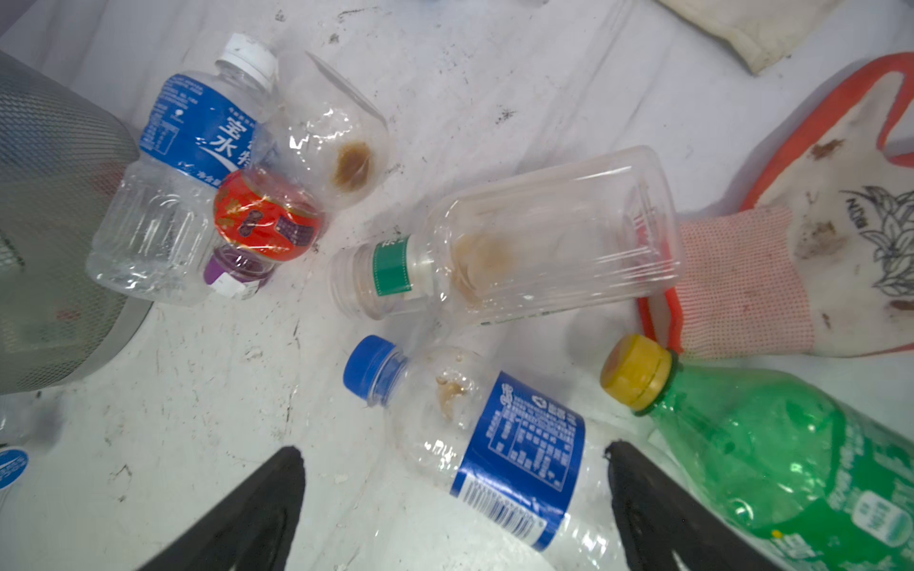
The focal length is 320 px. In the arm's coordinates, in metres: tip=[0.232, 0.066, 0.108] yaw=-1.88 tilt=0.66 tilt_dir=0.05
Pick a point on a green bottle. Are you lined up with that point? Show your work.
Green bottle: at (767, 455)
Going straight down, the gripper lands at: (475, 418)
Gap right in the picture ≈ 0.106 m
Gap up in the picture ≈ -0.008 m
Picture right, in the arm's axes = (cos(yaw), sin(yaw)) = (cos(-1.88), sin(-1.88)) = (-0.304, -0.953)
Picture up, in the arm's axes = (-sin(yaw), cos(yaw)) = (0.953, -0.304)
Move = gap right × picture right + gap up × picture up = 0.106 × (-0.304, -0.953) + (-0.008) × (0.953, -0.304) = (-0.040, -0.099) m
Target = tip + move = (0.232, 0.066) + (-0.040, -0.099) = (0.192, -0.033) m
Distance to move = √((-0.040)² + (-0.099)²) = 0.107 m
Lined up (within 0.02 m)? 0.107 ≥ 0.02, so no
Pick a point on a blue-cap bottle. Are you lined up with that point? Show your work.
Blue-cap bottle: at (519, 445)
Going straight down, the gripper lands at: (475, 418)
Gap right in the picture ≈ 0.018 m
Gap up in the picture ≈ -0.008 m
Picture right, in the arm's axes = (cos(yaw), sin(yaw)) = (cos(-1.88), sin(-1.88)) = (-0.304, -0.953)
Picture up, in the arm's axes = (-sin(yaw), cos(yaw)) = (0.953, -0.304)
Move = gap right × picture right + gap up × picture up = 0.018 × (-0.304, -0.953) + (-0.008) × (0.953, -0.304) = (-0.013, -0.015) m
Target = tip + move = (0.232, 0.066) + (-0.013, -0.015) = (0.219, 0.051) m
Distance to move = √((-0.013)² + (-0.015)²) = 0.01985 m
Lined up (within 0.02 m)? 0.01985 < 0.02, so yes
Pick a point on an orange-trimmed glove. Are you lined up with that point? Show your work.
Orange-trimmed glove: at (815, 222)
Going straight down, the gripper lands at: (475, 418)
Gap right in the picture ≈ 0.157 m
Gap up in the picture ≈ 0.082 m
Picture right, in the arm's axes = (cos(yaw), sin(yaw)) = (cos(-1.88), sin(-1.88)) = (-0.304, -0.953)
Picture up, in the arm's axes = (-sin(yaw), cos(yaw)) = (0.953, -0.304)
Move = gap right × picture right + gap up × picture up = 0.157 × (-0.304, -0.953) + 0.082 × (0.953, -0.304) = (0.030, -0.175) m
Target = tip + move = (0.232, 0.066) + (0.030, -0.175) = (0.262, -0.109) m
Distance to move = √(0.030² + (-0.175)²) = 0.178 m
Lined up (within 0.02 m)? 0.178 ≥ 0.02, so no
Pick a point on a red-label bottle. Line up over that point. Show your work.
Red-label bottle: at (267, 218)
Going straight down, the gripper lands at: (475, 418)
Gap right in the picture ≈ -0.117 m
Gap up in the picture ≈ 0.093 m
Picture right, in the arm's axes = (cos(yaw), sin(yaw)) = (cos(-1.88), sin(-1.88)) = (-0.304, -0.953)
Picture up, in the arm's axes = (-sin(yaw), cos(yaw)) = (0.953, -0.304)
Move = gap right × picture right + gap up × picture up = -0.117 × (-0.304, -0.953) + 0.093 × (0.953, -0.304) = (0.124, 0.083) m
Target = tip + move = (0.232, 0.066) + (0.124, 0.083) = (0.356, 0.149) m
Distance to move = √(0.124² + 0.083²) = 0.149 m
Lined up to begin with (within 0.02 m)? 0.149 ≥ 0.02, so no
